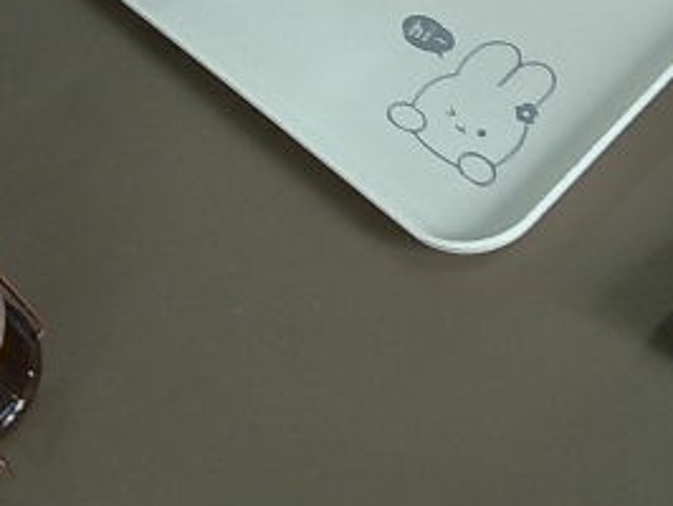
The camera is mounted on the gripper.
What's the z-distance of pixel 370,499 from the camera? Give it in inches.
16.9
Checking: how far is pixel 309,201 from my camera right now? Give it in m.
0.494
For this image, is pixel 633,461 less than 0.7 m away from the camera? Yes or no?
yes
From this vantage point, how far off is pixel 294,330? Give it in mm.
468
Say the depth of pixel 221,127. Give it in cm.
52.2
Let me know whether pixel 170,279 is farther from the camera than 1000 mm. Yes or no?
no
